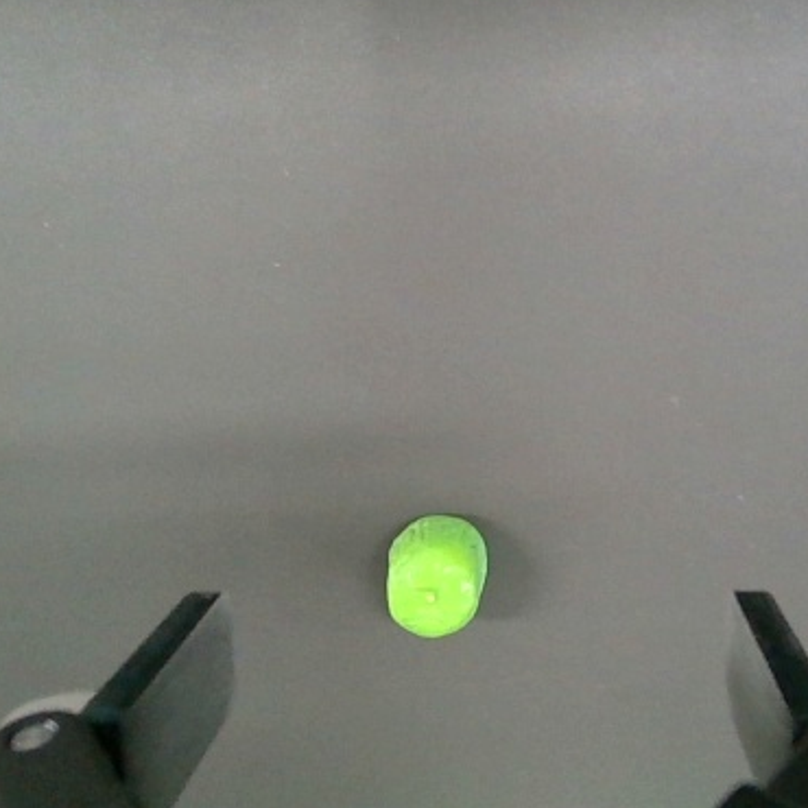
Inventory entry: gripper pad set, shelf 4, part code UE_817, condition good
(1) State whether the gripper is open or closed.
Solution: Open
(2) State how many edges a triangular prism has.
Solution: Nine
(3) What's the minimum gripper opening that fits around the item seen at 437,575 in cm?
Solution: 6.9
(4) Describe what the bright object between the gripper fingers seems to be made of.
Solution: It seems to be made of a soft, moldable material or plastic, though the exact material is hard to tell.
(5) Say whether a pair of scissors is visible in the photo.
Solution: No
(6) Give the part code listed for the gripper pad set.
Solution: UE_817
